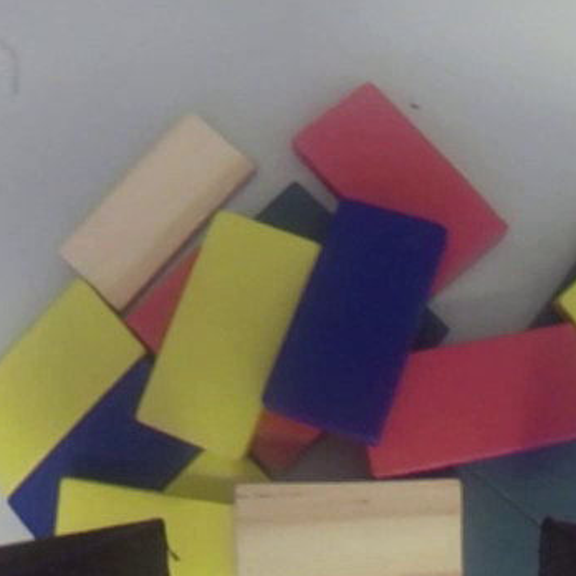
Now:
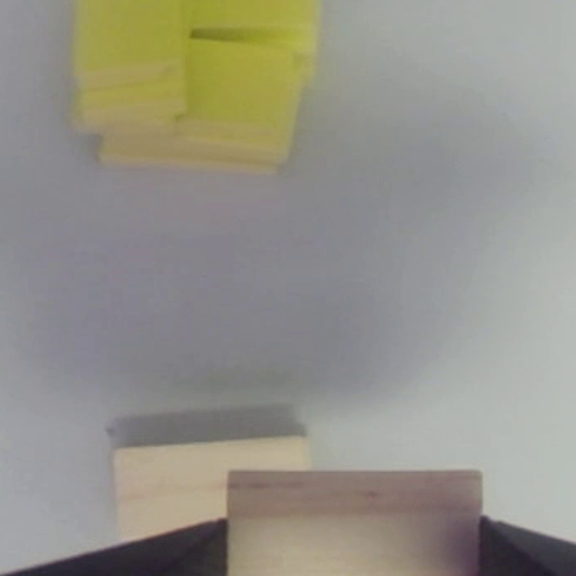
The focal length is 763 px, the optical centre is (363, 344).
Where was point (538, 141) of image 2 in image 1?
out of view
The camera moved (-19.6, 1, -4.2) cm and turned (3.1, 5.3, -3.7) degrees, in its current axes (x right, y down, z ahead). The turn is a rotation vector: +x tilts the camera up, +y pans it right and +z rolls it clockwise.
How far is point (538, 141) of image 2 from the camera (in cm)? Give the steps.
Same point in image 1: out of view, so can't triangulate
Depth ~ 18.3 cm
